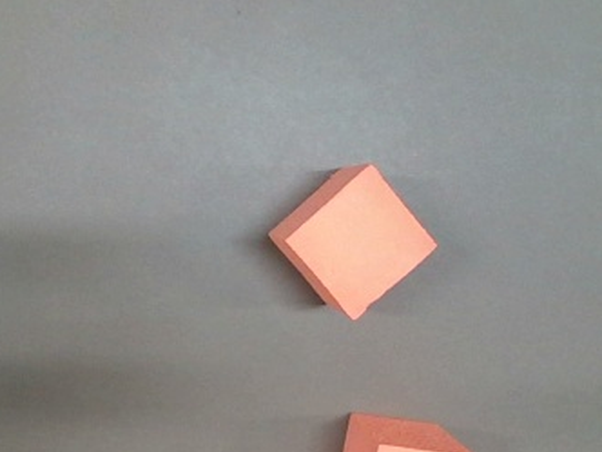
point (339, 383) camera distance - 0.448 m
point (111, 157) depth estimate - 0.411 m
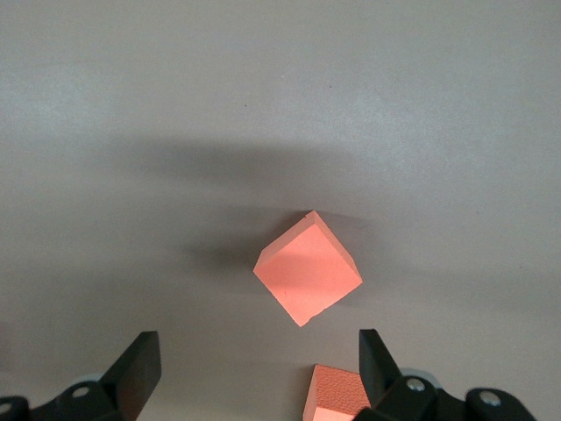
point (142, 130) camera distance - 0.306 m
point (257, 60) depth estimate - 0.287 m
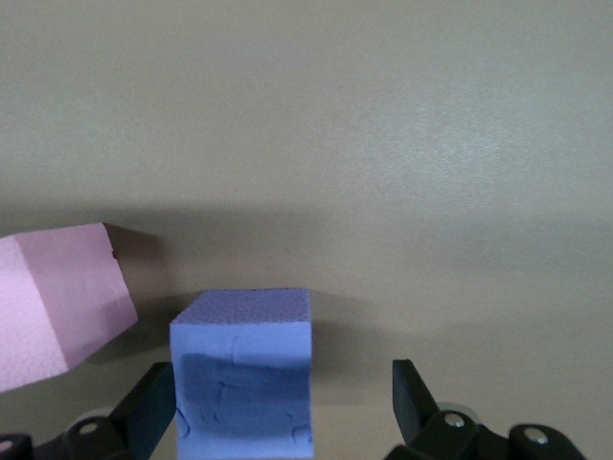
point (568, 38) camera distance - 0.200 m
point (556, 264) depth estimate - 0.213 m
